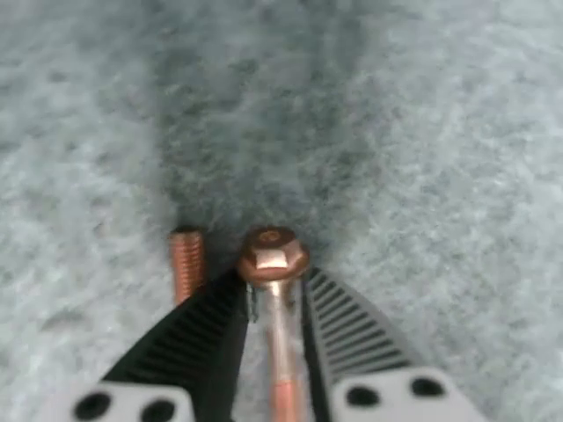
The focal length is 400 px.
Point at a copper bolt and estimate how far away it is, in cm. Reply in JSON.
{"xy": [186, 242], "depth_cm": 9.9}
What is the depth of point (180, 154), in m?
0.097
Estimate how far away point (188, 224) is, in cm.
10.3
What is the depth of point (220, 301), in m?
0.103
